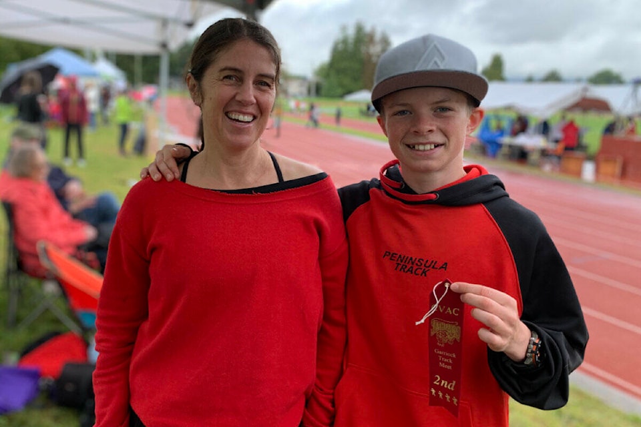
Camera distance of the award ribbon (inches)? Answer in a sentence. Seen from the camera, the award ribbon lies at a depth of 43.5 in.
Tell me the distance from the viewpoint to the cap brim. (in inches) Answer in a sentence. Relative to the camera, the cap brim sits at a depth of 45.6 in.
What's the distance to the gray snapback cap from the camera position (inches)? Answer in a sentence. The depth of the gray snapback cap is 45.6 in.
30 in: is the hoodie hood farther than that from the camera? yep
